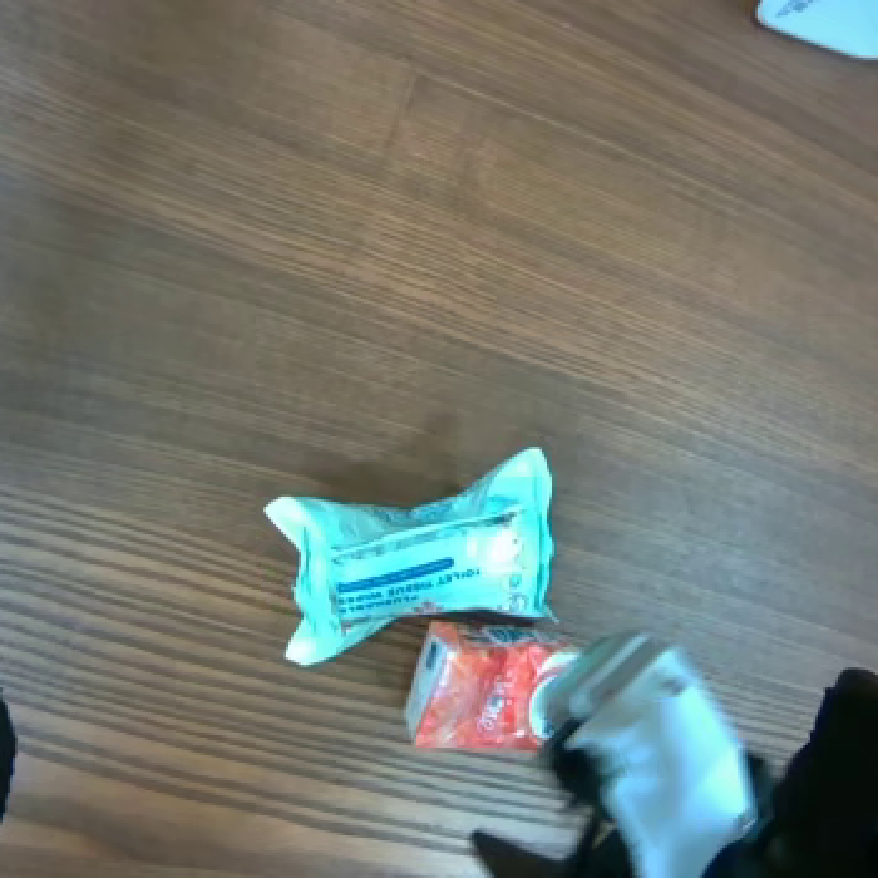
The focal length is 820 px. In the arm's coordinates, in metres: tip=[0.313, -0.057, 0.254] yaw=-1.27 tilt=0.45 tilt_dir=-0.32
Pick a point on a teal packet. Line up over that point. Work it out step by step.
Teal packet: pixel (452, 553)
Spot straight below the gripper: (250, 447)
Error right in the picture ≈ 0.079 m
Error up in the picture ≈ -0.040 m
Picture right, in the arm's axes = (cos(yaw), sin(yaw)) = (cos(-1.27), sin(-1.27)) = (0.296, -0.955)
Picture up, in the arm's axes = (-sin(yaw), cos(yaw)) = (0.955, 0.296)
Move = error right * picture right + error up * picture up = 0.079 * (0.296, -0.955) + (-0.040) * (0.955, 0.296) = (-0.015, -0.087) m
Target = tip + move = (0.313, -0.057) + (-0.015, -0.087) = (0.298, -0.144) m
Distance to move = sqrt((-0.015)^2 + (-0.087)^2) = 0.088 m
Lined up before the move (within 0.02 m)? 0.088 >= 0.02, so no
